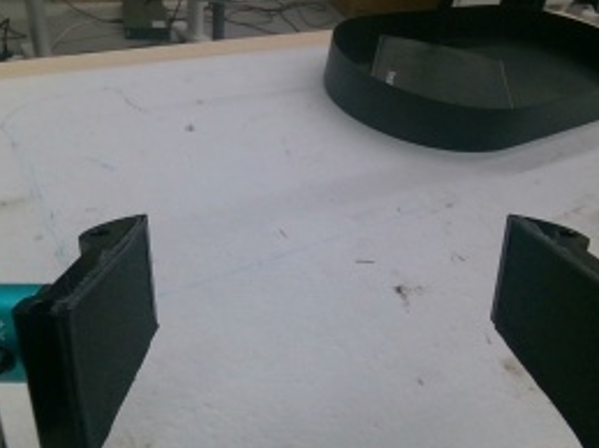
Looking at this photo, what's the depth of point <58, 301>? 6.8 cm
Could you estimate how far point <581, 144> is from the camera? 35.7 cm
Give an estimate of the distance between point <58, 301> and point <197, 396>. 9.9 cm
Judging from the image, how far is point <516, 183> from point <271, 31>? 218.3 cm
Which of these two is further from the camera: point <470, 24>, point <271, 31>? point <271, 31>
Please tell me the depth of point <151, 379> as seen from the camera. 15.8 cm
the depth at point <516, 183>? 29.6 cm
